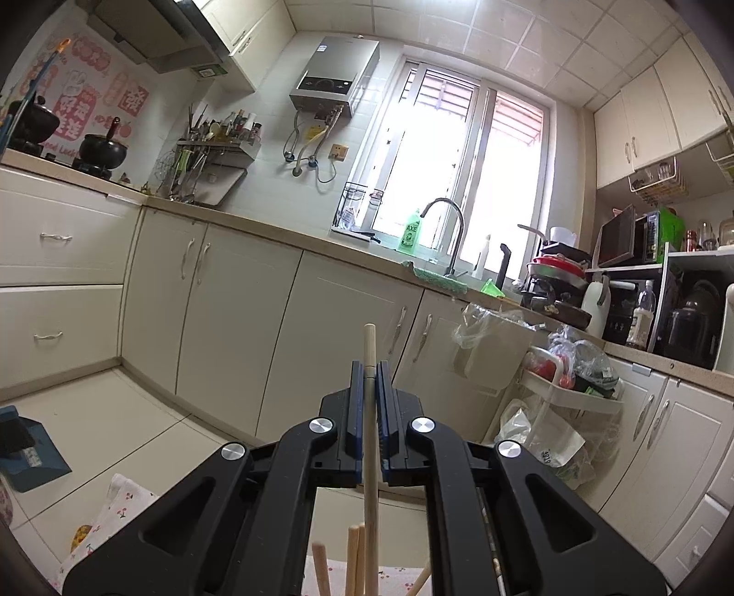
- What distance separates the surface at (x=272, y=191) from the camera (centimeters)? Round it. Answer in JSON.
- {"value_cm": 138}
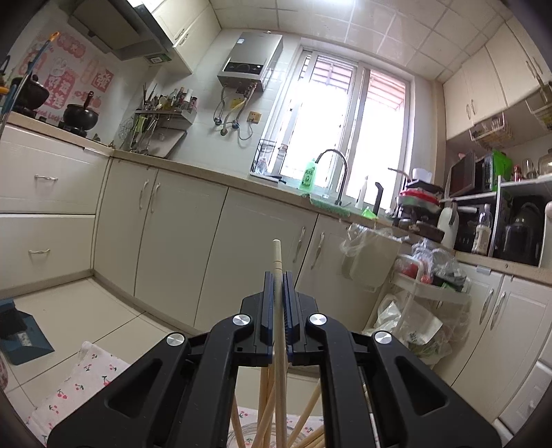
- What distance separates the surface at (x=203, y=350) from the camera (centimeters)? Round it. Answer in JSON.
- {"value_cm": 7}
